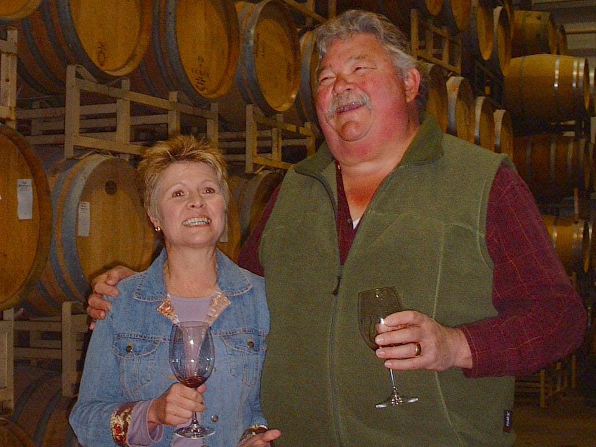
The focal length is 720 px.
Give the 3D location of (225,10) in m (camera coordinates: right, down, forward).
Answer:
(-0.41, -1.21, 4.08)

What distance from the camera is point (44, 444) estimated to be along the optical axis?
340 centimetres

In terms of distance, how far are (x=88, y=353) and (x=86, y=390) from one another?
4.0 inches

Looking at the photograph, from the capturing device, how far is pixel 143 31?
11.6 feet

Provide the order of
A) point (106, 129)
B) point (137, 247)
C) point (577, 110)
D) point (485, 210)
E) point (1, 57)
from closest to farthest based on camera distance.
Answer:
point (485, 210)
point (1, 57)
point (137, 247)
point (106, 129)
point (577, 110)

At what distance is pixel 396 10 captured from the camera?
6.01m

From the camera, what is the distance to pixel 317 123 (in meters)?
5.12

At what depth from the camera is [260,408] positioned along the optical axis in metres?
2.20

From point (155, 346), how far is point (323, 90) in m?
0.91

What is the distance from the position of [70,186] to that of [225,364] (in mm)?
1601

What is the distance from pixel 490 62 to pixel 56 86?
5.56 metres

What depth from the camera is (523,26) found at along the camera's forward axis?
9209 millimetres

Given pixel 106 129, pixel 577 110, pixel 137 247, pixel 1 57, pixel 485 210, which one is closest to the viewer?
pixel 485 210

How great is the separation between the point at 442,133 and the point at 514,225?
1.32 ft

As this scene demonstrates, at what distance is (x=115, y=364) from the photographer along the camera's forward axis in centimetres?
204

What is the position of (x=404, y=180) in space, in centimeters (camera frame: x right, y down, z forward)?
(30, -12, 204)

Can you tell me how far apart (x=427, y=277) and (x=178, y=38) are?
7.62 feet

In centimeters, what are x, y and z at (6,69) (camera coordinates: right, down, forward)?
(-119, -63, 294)

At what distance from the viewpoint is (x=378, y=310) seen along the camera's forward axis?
68.2 inches

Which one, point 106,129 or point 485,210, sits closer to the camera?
point 485,210

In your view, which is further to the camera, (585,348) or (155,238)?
(585,348)

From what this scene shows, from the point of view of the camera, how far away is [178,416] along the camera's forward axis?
5.76 ft

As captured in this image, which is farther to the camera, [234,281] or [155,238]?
[155,238]
